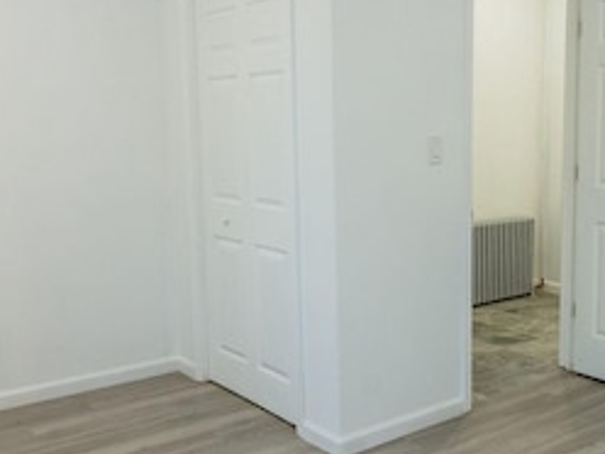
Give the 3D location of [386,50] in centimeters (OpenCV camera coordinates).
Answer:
(35, -71, 311)

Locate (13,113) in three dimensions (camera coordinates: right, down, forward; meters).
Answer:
(-1.32, -0.53, 3.87)

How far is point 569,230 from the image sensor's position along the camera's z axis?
156 inches

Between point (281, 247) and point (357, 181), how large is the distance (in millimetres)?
557

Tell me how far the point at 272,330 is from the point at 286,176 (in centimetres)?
74

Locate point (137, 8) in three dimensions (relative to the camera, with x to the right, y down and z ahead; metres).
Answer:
(-0.82, -1.12, 4.15)

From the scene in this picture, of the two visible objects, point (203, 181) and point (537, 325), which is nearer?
point (203, 181)

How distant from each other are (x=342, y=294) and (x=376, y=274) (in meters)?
0.19

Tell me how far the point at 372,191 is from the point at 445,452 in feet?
3.65

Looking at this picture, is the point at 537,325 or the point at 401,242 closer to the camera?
the point at 401,242

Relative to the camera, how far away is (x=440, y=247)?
3386 millimetres

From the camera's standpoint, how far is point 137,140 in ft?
13.8

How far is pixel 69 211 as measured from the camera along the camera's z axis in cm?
406

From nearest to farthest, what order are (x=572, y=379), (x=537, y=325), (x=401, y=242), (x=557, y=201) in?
(x=401, y=242) → (x=572, y=379) → (x=537, y=325) → (x=557, y=201)

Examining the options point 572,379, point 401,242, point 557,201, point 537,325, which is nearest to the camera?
point 401,242

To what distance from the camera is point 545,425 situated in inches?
132

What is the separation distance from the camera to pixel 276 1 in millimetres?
3350

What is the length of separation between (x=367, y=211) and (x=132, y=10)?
181 centimetres

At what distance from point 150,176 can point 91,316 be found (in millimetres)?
777

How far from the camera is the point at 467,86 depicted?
3.36m

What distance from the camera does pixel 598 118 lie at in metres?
3.72

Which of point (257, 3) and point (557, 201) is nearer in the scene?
point (257, 3)

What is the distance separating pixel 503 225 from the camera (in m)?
5.76
